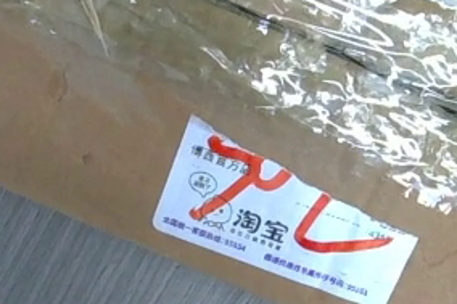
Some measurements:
Q1. For a robot that picked up the box near (111, 15), which way would it carry it to reach the label, left or right in the frame?
A1. Right.

Q2. In the image, to move the label to the box near (111, 15), is the direction down or up?
A2. Up.

Q3. Based on the image, is the label more than 1 cm across?
A3. Yep.

